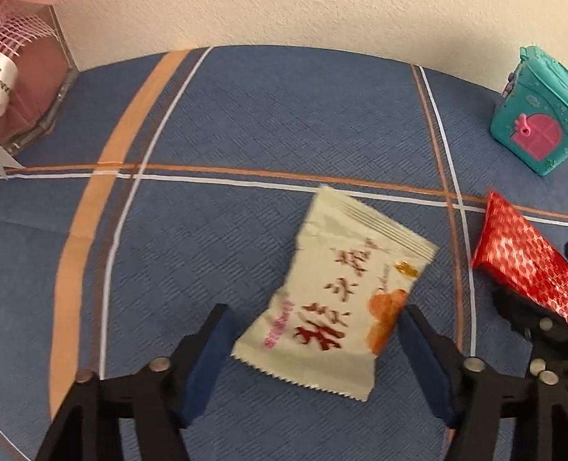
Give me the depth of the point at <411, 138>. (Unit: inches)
6.7 in
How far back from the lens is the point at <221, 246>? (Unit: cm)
14.1 cm
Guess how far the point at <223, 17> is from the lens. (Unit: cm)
19.5 cm
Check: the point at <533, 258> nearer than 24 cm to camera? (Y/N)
Y
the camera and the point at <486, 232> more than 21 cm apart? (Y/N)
N
